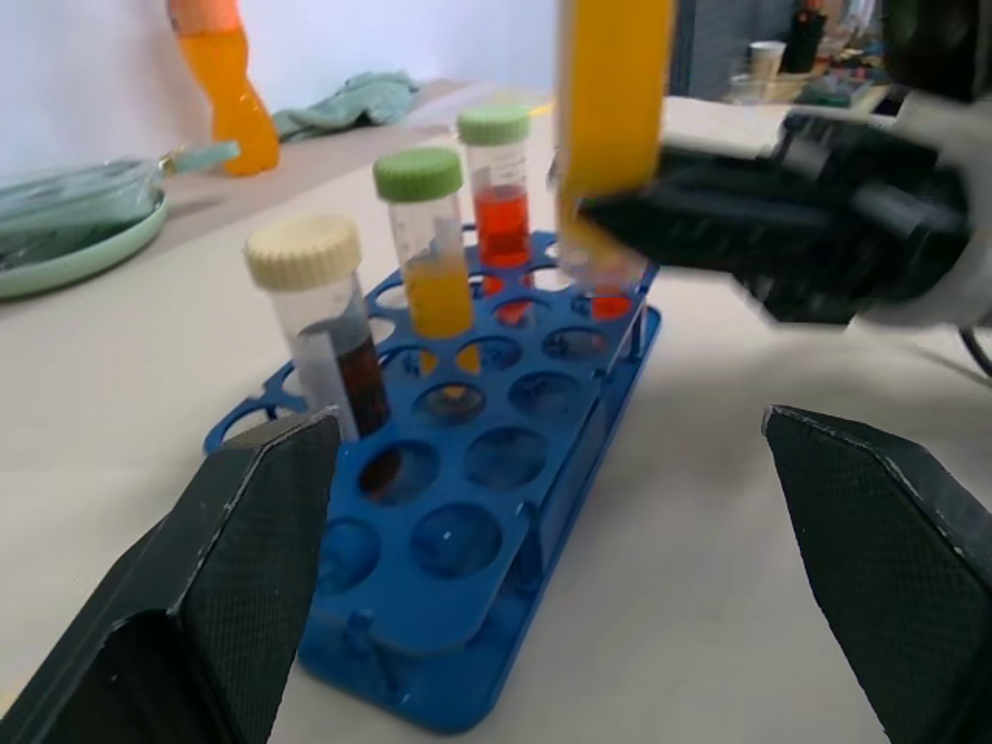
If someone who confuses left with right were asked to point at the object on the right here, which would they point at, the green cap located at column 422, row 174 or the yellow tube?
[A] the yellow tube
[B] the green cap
B

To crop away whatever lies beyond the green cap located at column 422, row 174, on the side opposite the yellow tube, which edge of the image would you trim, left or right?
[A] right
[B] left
B

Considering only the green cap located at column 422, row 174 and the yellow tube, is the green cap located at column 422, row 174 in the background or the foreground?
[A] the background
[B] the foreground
A

